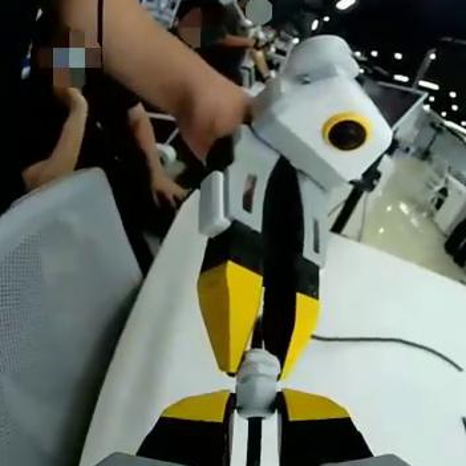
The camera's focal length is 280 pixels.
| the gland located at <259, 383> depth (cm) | 11.1 |
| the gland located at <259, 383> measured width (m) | 0.018 |
